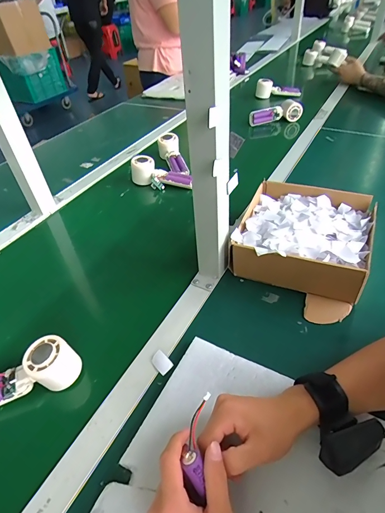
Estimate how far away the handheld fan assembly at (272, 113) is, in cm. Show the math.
Edge pixels: (249, 115), (303, 109)
Real span ≈ 17.9 cm
Apparent span = √((303 - 249)² + (115 - 109)²) = 54 px
Focal length ≈ 320 px
Depth = focal length · real span / apparent span = 320 · 17.9 / 54 = 106.1 cm
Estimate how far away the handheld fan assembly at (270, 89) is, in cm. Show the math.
Edge pixels: (255, 91), (301, 91)
Real span ≈ 17.3 cm
Apparent span = 301 - 255 = 46 px
Depth = focal length · real span / apparent span = 320 · 17.3 / 46 = 120.3 cm
